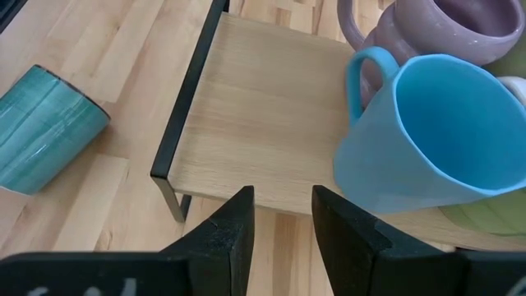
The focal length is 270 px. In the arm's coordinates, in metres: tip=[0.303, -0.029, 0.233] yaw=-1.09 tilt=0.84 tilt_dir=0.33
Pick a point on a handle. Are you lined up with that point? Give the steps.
Handle: pixel (375, 53)
Where the gripper would land if it went straight down: (235, 254)
Error right in the picture ~ 0.068 m
Error up in the picture ~ 0.105 m
Picture right, in the arm's axes = (cos(yaw), sin(yaw)) = (cos(-1.09), sin(-1.09)) = (0.462, -0.887)
Picture up, in the arm's axes = (-sin(yaw), cos(yaw)) = (0.887, 0.462)
Move = error right * picture right + error up * picture up = 0.068 * (0.462, -0.887) + 0.105 * (0.887, 0.462) = (0.125, -0.012) m
New position = tip + move = (0.303, -0.029) + (0.125, -0.012) = (0.428, -0.041) m
Length of the move = sqrt(0.125**2 + (-0.012)**2) = 0.126 m
Lined up (within 0.02 m)? 0.126 >= 0.02, so no
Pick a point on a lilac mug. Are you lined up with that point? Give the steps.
Lilac mug: pixel (431, 17)
Where the gripper would land if it went straight down: (235, 254)
Error right in the picture ~ 0.099 m
Error up in the picture ~ 0.120 m
Picture right, in the arm's axes = (cos(yaw), sin(yaw)) = (cos(-1.09), sin(-1.09)) = (0.462, -0.887)
Picture up, in the arm's axes = (-sin(yaw), cos(yaw)) = (0.887, 0.462)
Move = error right * picture right + error up * picture up = 0.099 * (0.462, -0.887) + 0.120 * (0.887, 0.462) = (0.152, -0.032) m
New position = tip + move = (0.303, -0.029) + (0.152, -0.032) = (0.455, -0.061) m
Length of the move = sqrt(0.152**2 + (-0.032)**2) = 0.155 m
Lined up (within 0.02 m)? 0.155 >= 0.02, so no
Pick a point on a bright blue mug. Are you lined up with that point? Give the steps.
Bright blue mug: pixel (439, 110)
Where the gripper would land if it went straight down: (235, 254)
Error right in the picture ~ 0.125 m
Error up in the picture ~ 0.079 m
Picture right, in the arm's axes = (cos(yaw), sin(yaw)) = (cos(-1.09), sin(-1.09)) = (0.462, -0.887)
Picture up, in the arm's axes = (-sin(yaw), cos(yaw)) = (0.887, 0.462)
Move = error right * picture right + error up * picture up = 0.125 * (0.462, -0.887) + 0.079 * (0.887, 0.462) = (0.128, -0.074) m
New position = tip + move = (0.303, -0.029) + (0.128, -0.074) = (0.431, -0.103) m
Length of the move = sqrt(0.128**2 + (-0.074)**2) = 0.148 m
Lined up (within 0.02 m)? 0.148 >= 0.02, so no
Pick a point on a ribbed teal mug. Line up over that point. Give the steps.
Ribbed teal mug: pixel (53, 120)
Where the gripper would land if it went straight down: (235, 254)
Error right in the picture ~ -0.200 m
Error up in the picture ~ 0.116 m
Picture right, in the arm's axes = (cos(yaw), sin(yaw)) = (cos(-1.09), sin(-1.09)) = (0.462, -0.887)
Picture up, in the arm's axes = (-sin(yaw), cos(yaw)) = (0.887, 0.462)
Move = error right * picture right + error up * picture up = -0.200 * (0.462, -0.887) + 0.116 * (0.887, 0.462) = (0.010, 0.231) m
New position = tip + move = (0.303, -0.029) + (0.010, 0.231) = (0.313, 0.202) m
Length of the move = sqrt(0.010**2 + 0.231**2) = 0.231 m
Lined up before the move (within 0.02 m)? 0.231 >= 0.02, so no
